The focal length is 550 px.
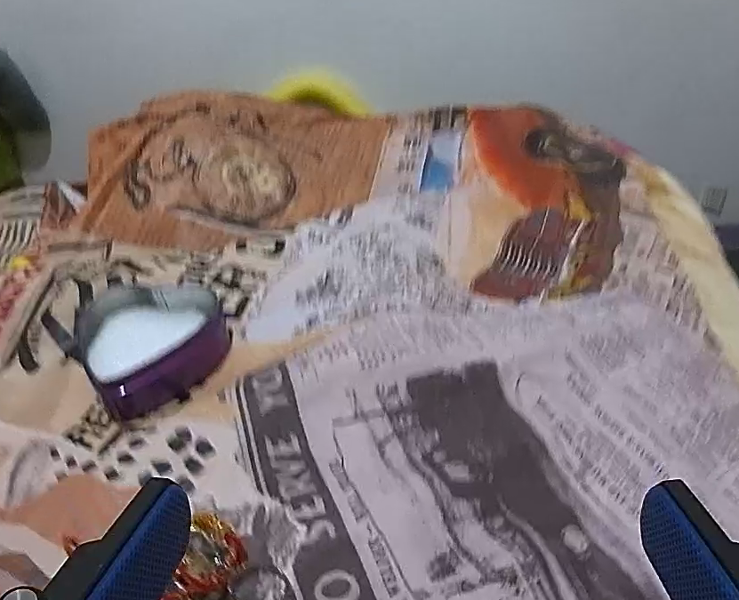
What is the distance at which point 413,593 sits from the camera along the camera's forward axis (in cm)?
16.9

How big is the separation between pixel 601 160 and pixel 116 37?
139.2cm

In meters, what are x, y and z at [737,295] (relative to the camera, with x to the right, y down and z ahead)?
(0.390, -0.010, 0.492)

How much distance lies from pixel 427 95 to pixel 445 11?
0.240m

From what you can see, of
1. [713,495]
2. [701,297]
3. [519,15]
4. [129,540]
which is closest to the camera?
[129,540]

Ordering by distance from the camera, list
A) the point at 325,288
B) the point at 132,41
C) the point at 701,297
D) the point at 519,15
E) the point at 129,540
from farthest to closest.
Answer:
the point at 132,41 > the point at 519,15 > the point at 701,297 > the point at 325,288 > the point at 129,540

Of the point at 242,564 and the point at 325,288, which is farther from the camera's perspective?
the point at 325,288

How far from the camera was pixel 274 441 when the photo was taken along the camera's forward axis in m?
0.241

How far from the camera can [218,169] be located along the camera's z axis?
25.45 inches

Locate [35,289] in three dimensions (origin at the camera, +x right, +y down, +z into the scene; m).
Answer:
(-0.274, -0.013, 0.391)

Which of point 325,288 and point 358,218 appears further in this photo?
point 358,218

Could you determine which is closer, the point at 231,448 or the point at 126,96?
the point at 231,448

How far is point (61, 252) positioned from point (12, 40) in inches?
54.26

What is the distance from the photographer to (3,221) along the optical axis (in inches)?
37.50

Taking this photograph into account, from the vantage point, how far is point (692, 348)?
32.8 centimetres

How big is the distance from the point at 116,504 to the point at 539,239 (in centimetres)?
44.6

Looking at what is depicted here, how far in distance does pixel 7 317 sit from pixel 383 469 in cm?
32.2

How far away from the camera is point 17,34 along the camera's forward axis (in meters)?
1.344

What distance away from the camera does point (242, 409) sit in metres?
0.251

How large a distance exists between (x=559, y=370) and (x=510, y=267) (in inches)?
6.61

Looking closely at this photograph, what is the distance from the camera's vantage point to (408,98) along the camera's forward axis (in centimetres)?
141.4

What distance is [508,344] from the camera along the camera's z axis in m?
0.314

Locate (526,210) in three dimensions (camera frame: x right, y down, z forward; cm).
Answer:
(17.3, -10.1, 58.9)
